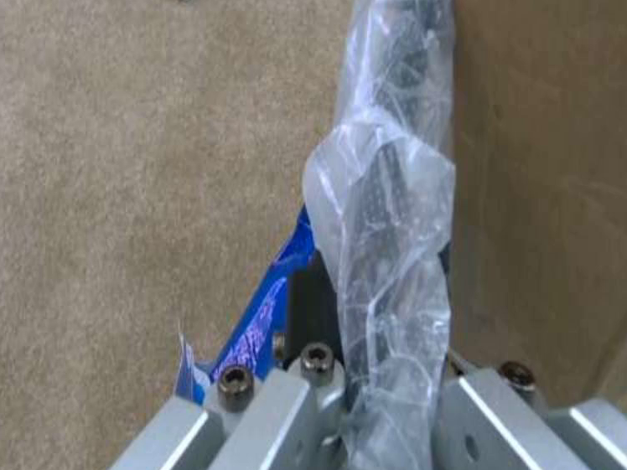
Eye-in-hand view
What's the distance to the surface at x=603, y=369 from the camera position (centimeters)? It's about 10.8 centimeters away.
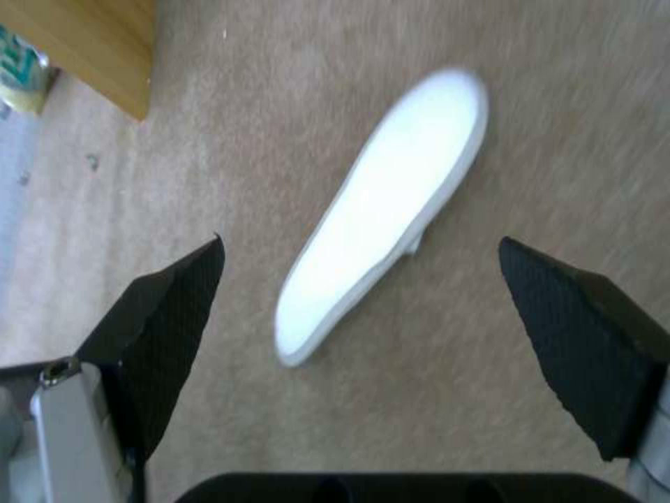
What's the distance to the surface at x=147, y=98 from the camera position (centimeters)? It's about 66.1 centimeters away.
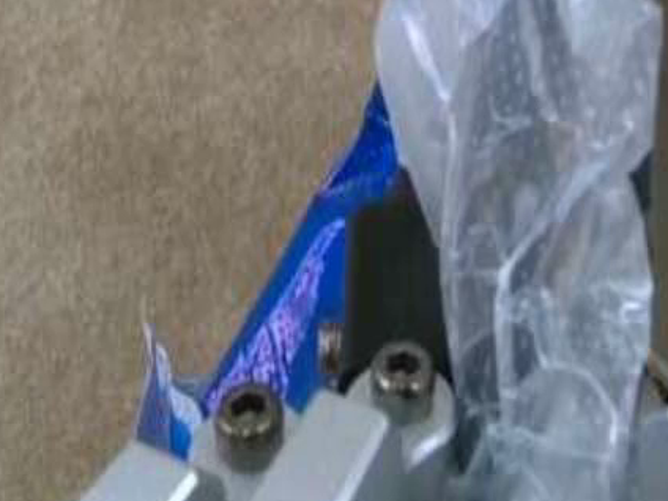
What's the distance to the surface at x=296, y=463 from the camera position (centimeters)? It's about 8.3 centimeters away.
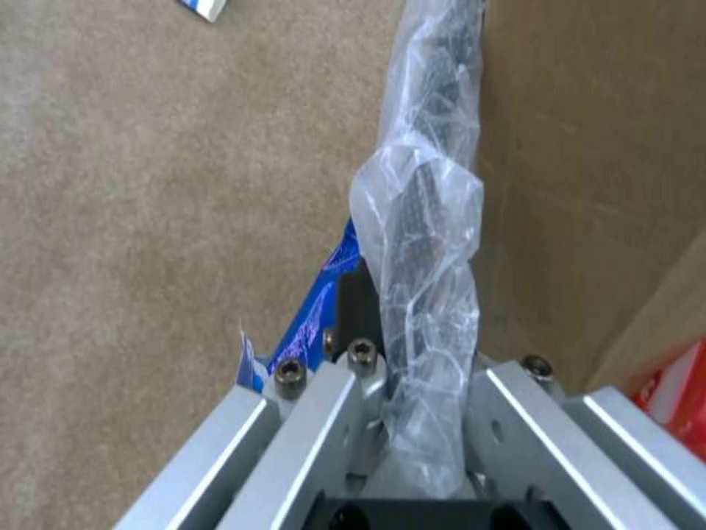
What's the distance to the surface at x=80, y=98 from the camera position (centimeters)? It's about 43.9 centimeters away.
